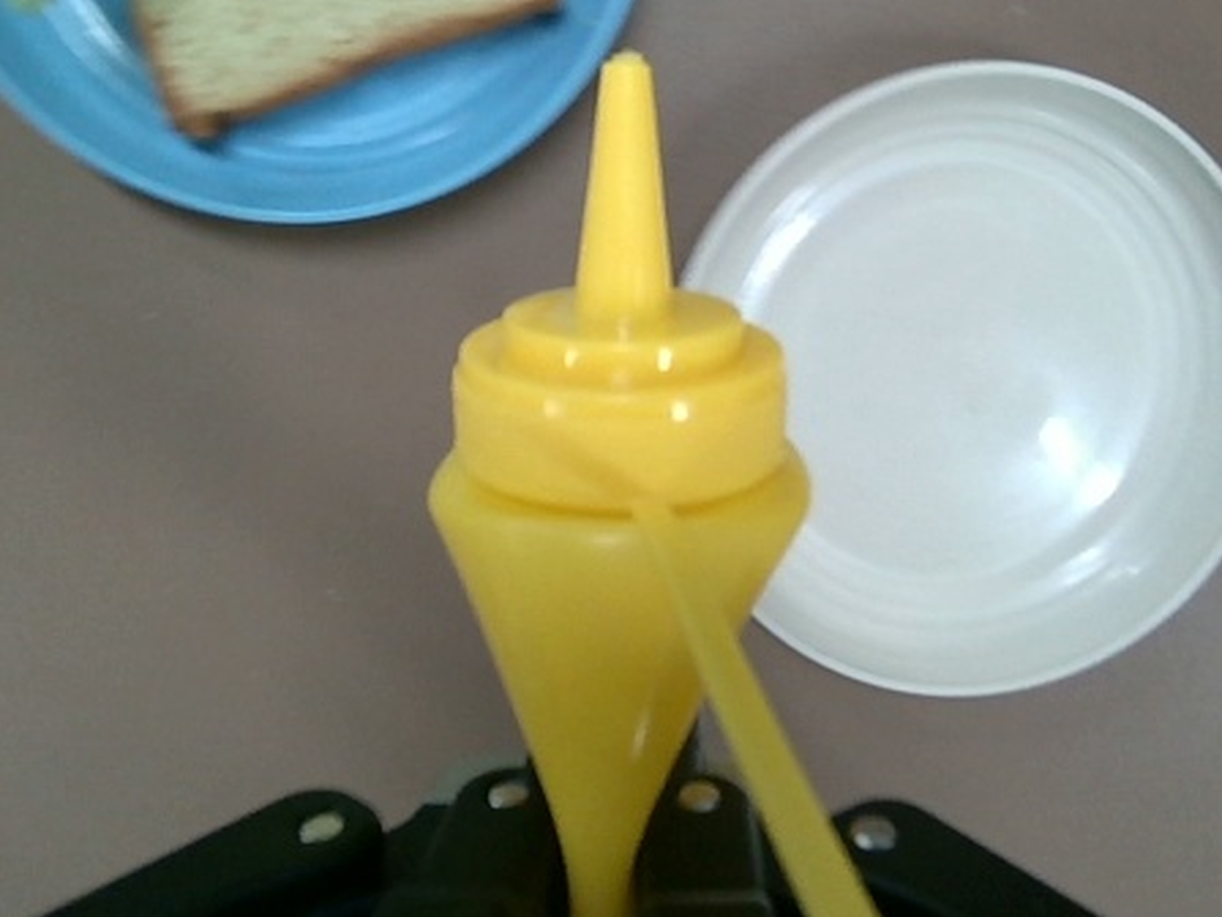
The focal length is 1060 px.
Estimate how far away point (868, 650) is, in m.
0.339
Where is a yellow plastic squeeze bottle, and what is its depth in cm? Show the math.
Location: (612, 498)
Endpoints: (475, 612), (805, 515)
Span in the image = sqrt((805 - 475)**2 + (612 - 515)**2) = 344 px
Actual span ~ 3.9 cm
Depth = focal length * actual span / span in the image = 1060 * 3.9 / 344 = 12.0 cm
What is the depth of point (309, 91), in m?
0.296
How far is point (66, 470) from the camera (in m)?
0.323
